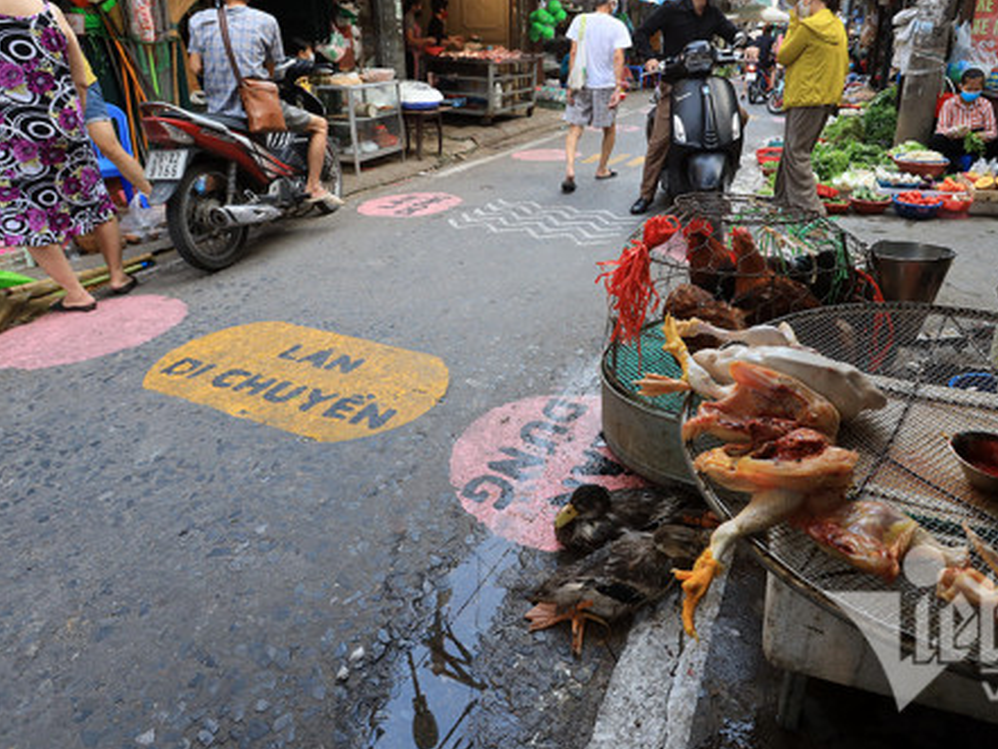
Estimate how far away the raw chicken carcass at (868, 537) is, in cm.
126.3
